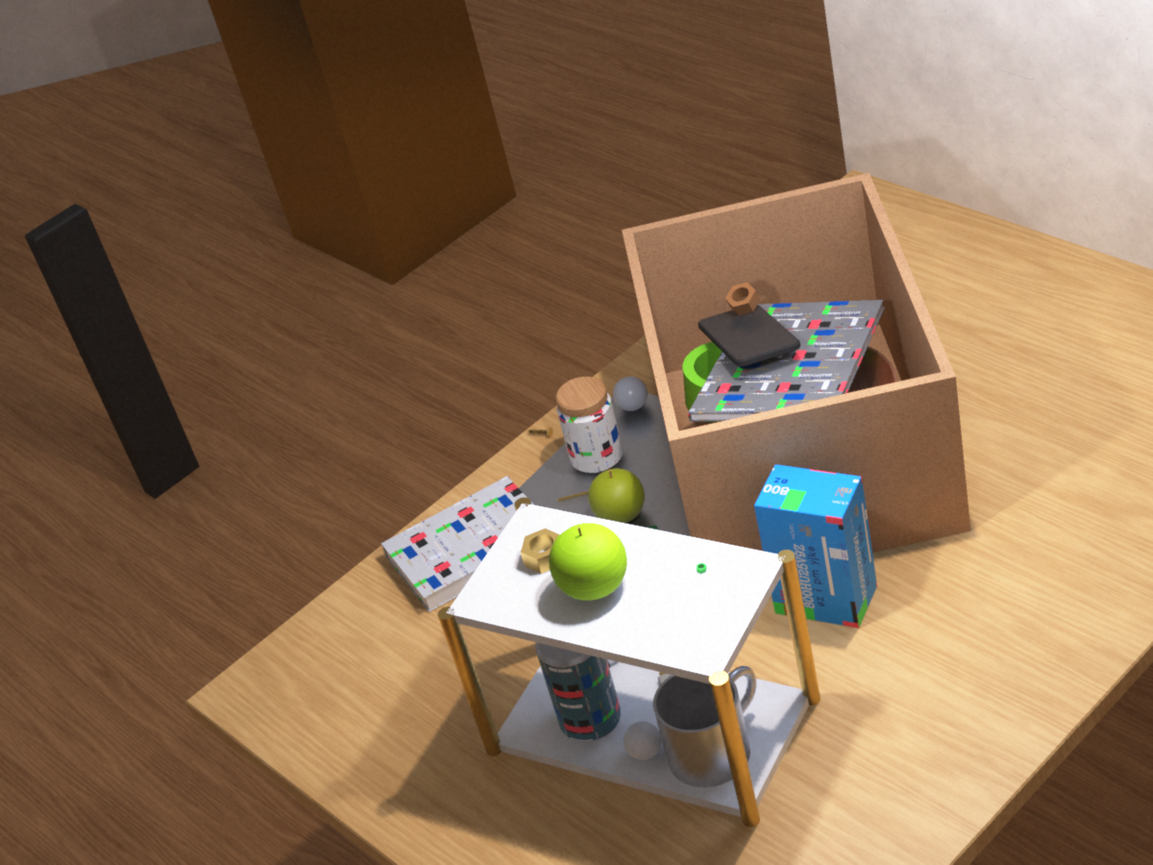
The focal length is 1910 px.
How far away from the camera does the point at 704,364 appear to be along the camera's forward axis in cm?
221.3

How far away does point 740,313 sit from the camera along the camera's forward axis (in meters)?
2.215

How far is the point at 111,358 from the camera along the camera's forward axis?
3.331m

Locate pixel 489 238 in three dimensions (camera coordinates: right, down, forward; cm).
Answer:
(-17.9, -39.9, 394.5)

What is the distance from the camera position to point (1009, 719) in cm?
188.8

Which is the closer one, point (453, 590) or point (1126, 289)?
point (453, 590)

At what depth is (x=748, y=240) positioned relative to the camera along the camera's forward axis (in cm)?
229.2

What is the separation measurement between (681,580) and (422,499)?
1.575 meters

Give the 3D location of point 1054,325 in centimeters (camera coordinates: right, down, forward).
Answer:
(58.2, -13.0, 232.9)

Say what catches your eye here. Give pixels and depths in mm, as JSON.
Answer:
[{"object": "phone", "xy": [748, 335], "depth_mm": 2153}, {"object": "nut", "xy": [535, 546], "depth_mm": 1896}]

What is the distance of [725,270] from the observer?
231.5 cm

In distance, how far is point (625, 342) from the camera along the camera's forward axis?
3.585 m

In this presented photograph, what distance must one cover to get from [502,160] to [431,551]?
6.229 feet

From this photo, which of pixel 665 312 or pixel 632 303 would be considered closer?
pixel 665 312

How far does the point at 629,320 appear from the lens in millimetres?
3635

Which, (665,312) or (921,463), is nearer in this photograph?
(921,463)

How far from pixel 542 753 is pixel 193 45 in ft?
10.963

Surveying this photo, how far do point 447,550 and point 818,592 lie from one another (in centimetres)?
45.0
